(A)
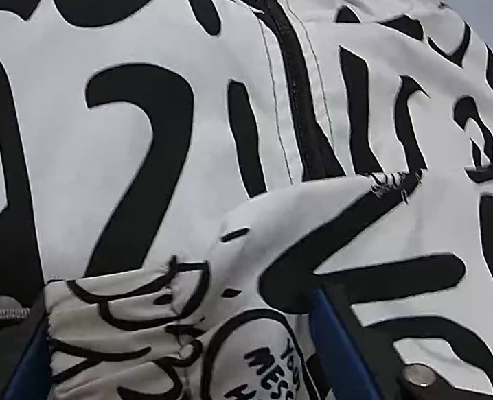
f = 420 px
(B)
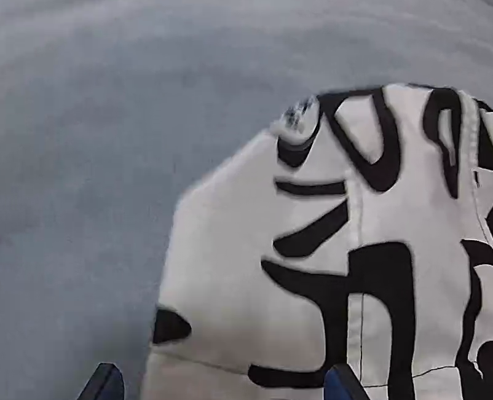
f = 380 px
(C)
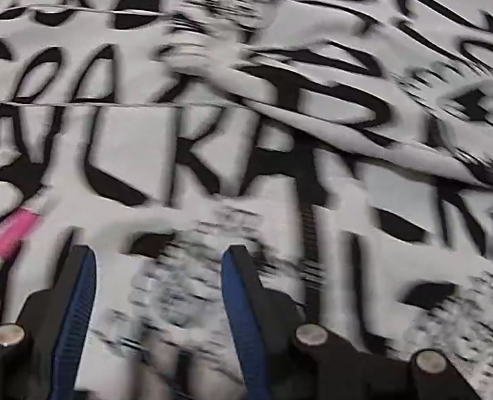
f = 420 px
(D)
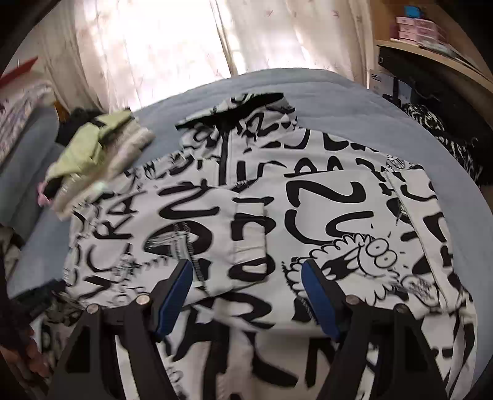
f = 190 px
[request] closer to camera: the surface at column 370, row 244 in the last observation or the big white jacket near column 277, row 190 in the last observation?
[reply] the surface at column 370, row 244 in the last observation
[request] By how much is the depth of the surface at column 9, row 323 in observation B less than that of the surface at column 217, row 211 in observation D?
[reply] 9.1cm
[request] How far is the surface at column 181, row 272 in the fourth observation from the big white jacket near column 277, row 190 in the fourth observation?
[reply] ~18.7cm
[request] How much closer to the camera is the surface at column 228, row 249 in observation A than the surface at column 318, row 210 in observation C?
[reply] 8.6cm
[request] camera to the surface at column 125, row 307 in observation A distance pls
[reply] ~10.4cm
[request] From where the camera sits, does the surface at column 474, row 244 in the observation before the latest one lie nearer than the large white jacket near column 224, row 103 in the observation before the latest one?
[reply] yes
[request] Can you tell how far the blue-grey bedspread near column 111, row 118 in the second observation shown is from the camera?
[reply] ~22.6cm
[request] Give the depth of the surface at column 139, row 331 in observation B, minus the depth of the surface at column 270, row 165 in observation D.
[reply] -14.6cm
